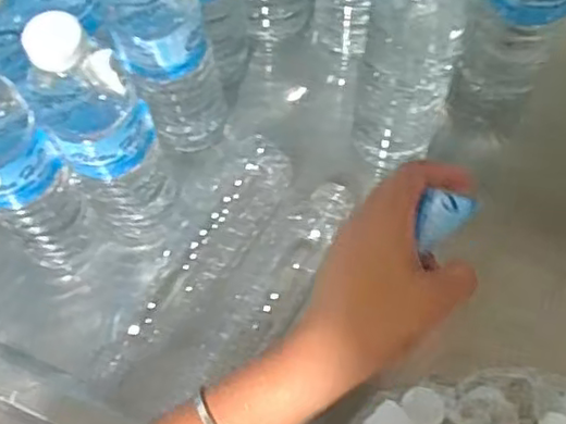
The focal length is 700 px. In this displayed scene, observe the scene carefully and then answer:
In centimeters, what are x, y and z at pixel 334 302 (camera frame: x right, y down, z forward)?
(2.5, 4.4, 33.6)

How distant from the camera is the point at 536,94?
84.1 cm

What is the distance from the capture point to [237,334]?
1.540ft

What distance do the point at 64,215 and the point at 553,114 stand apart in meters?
0.596

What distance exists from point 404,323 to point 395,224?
0.052 m

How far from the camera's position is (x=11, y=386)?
1.636ft

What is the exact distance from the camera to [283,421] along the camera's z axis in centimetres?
32.3

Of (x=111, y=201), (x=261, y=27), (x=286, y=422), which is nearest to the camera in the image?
(x=286, y=422)

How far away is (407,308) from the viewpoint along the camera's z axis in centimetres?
33.8

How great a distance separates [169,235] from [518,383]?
0.280m

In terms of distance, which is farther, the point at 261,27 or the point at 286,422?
the point at 261,27

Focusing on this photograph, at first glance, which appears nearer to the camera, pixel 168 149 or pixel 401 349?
pixel 401 349

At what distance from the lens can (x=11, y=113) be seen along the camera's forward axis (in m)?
0.423

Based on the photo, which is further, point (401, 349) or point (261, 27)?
point (261, 27)

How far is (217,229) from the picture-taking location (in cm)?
53.8

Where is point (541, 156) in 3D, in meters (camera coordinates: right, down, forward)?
(0.319, -0.067, 0.880)

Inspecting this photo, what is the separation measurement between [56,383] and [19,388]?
26 mm

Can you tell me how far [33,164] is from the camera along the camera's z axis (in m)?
0.441

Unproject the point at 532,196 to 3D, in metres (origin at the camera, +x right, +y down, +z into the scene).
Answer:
(0.322, -0.018, 0.914)

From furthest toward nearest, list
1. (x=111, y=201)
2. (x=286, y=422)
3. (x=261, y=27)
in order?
(x=261, y=27) > (x=111, y=201) > (x=286, y=422)

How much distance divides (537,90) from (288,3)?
375mm

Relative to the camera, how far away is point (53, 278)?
0.543m

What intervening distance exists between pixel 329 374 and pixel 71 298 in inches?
11.06
